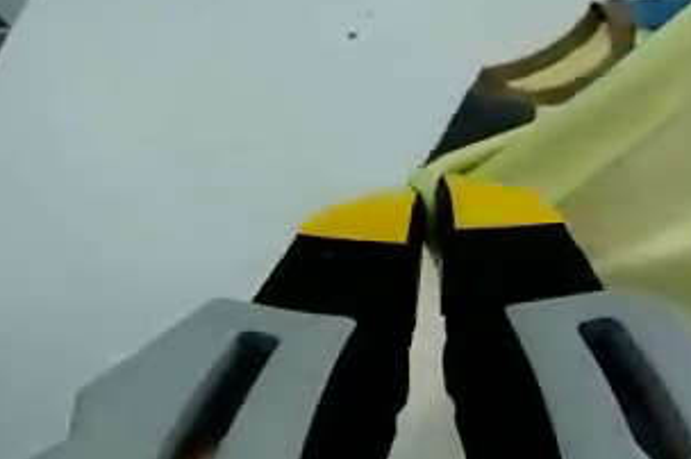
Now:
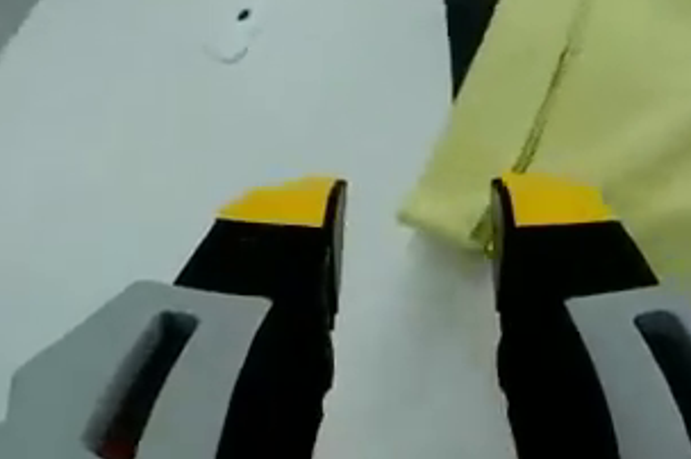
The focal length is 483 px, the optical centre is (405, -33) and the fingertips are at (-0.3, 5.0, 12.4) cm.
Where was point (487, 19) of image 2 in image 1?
[485, 136]
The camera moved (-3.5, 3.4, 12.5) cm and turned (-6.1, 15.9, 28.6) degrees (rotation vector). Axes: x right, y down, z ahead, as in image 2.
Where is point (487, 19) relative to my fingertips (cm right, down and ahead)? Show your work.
Same point in image 1: (485, 136)
Lens distortion: too large to triangulate
Depth by eye: about 19.4 cm
Right of the camera = (x - centre x) * depth / focal length = (487 - 405) * 19.4 / 483 = 3.3 cm
Down from the camera = (y - centre y) * depth / focal length = (19 - (-33)) * 19.4 / 483 = 2.1 cm
From the fingertips = (right, down, depth) - fingertips = (3.3, 2.1, 19.4) - (-0.3, 5.0, 12.4) = (3.6, -2.9, 7.0) cm
Is that point where the fingertips would close? no
